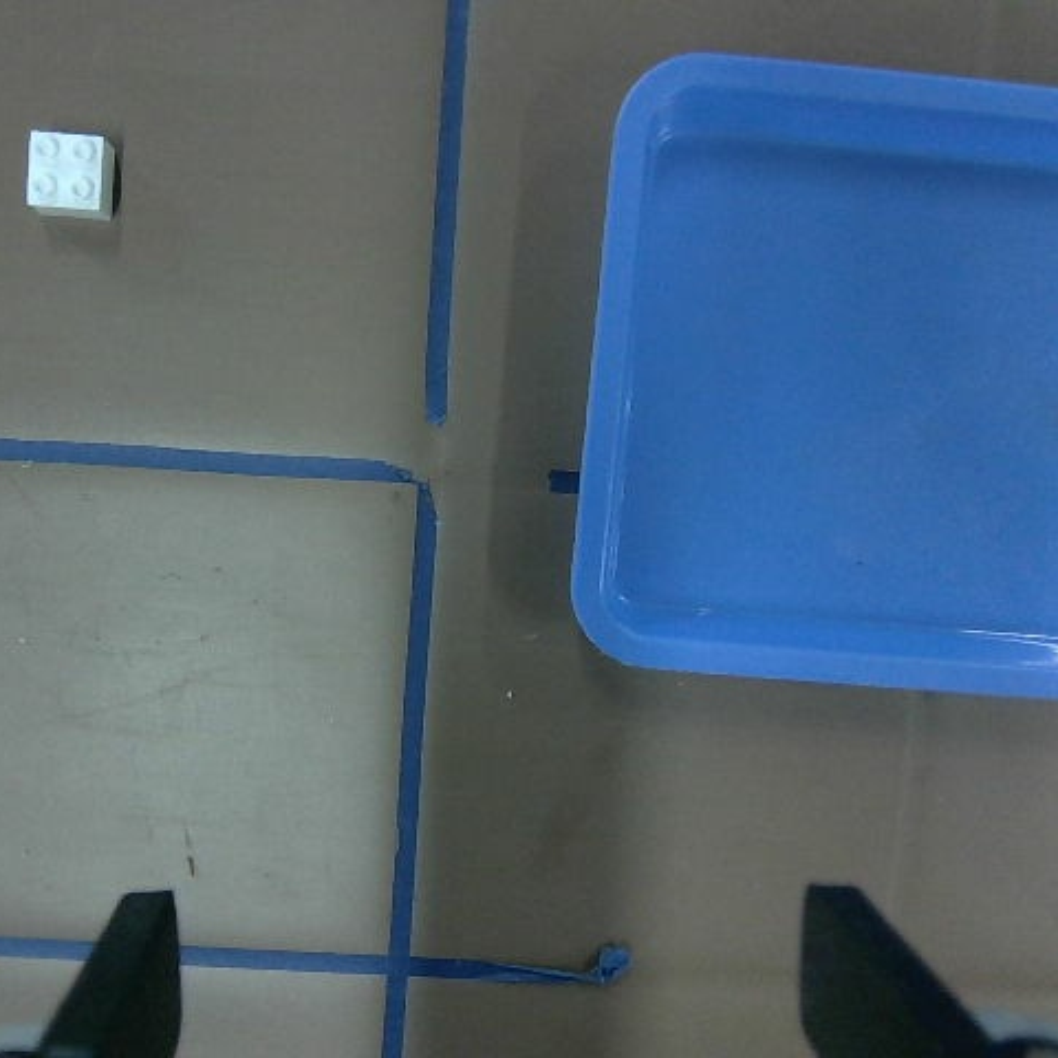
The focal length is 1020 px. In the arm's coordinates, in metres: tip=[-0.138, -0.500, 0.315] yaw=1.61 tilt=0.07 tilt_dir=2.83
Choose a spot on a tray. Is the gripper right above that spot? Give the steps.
Tray: pixel (847, 461)
Where the gripper would land: (431, 624)
Gap right in the image ≈ 0.194 m
Gap up in the image ≈ 0.072 m
Image right, in the arm's axes = (cos(yaw), sin(yaw)) = (cos(1.61), sin(1.61)) = (-0.039, 0.999)
Image up, in the arm's axes = (-sin(yaw), cos(yaw)) = (-0.999, -0.039)
Move = gap right × image right + gap up × image up = 0.194 × (-0.039, 0.999) + 0.072 × (-0.999, -0.039) = (-0.079, 0.191) m
Target = tip + move = (-0.138, -0.500) + (-0.079, 0.191) = (-0.217, -0.309) m
Distance to move = √((-0.079)² + 0.191²) = 0.207 m
Lined up (within 0.02 m)? 0.207 ≥ 0.02, so no
